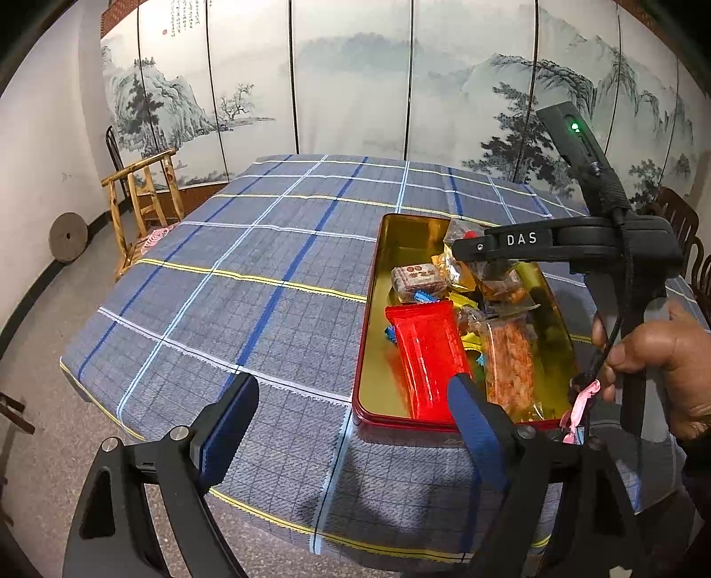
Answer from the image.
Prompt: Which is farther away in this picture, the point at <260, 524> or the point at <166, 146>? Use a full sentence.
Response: Looking at the point at <260, 524> and the point at <166, 146>, the one further back is the point at <166, 146>.

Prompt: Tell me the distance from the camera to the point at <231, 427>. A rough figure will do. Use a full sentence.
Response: From the lens, the point at <231, 427> is about 3 inches away.

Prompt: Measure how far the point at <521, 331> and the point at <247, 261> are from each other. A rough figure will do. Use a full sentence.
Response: The estimated distance from the point at <247, 261> to the point at <521, 331> is 12 inches.

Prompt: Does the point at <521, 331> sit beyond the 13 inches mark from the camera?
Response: no

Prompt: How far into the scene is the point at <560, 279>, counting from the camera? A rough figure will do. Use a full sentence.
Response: The distance from the camera to the point at <560, 279> is 12 inches.

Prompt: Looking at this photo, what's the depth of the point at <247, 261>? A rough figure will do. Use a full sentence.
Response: The depth of the point at <247, 261> is 13 inches.

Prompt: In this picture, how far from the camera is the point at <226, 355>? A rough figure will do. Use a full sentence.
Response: Measured from the camera, the point at <226, 355> is 9 inches away.

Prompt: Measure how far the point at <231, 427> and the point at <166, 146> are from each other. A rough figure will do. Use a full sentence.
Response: The vector from the point at <231, 427> to the point at <166, 146> has a length of 73 inches.

